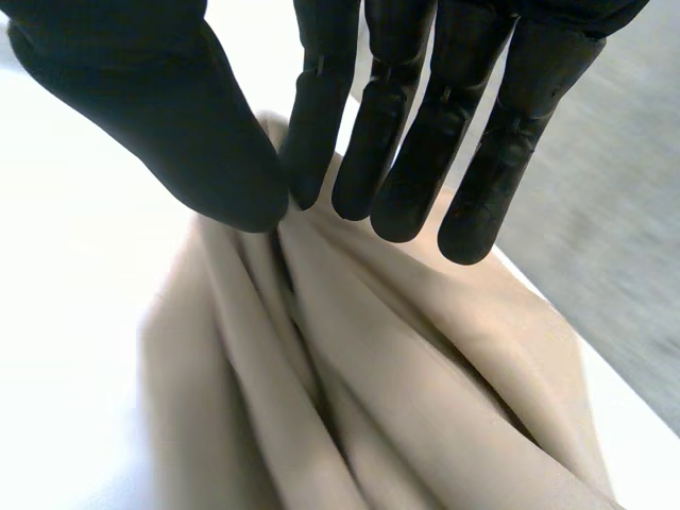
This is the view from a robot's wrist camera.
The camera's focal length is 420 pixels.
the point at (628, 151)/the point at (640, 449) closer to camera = point at (640, 449)
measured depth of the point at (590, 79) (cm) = 58.6
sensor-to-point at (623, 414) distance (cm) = 50.1
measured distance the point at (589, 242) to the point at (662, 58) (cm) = 24.8
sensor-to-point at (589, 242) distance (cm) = 59.1
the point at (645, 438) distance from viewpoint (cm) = 48.7
